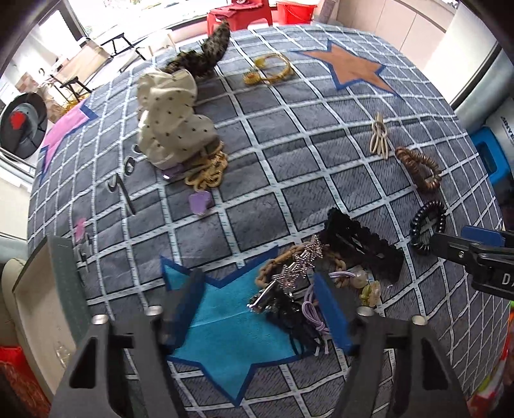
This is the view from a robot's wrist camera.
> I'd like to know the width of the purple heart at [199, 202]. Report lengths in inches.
Maybe 0.7in.
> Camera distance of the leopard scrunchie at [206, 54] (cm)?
It's about 14.1cm away.
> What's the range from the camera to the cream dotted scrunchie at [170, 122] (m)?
0.122m from the camera.
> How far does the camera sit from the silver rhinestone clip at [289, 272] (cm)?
It's about 12.0cm away.
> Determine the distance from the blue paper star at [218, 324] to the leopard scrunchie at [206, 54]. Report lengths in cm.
I'd say 24.0cm.
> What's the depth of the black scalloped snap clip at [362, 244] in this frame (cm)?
It's roughly 13.1cm from the lens.
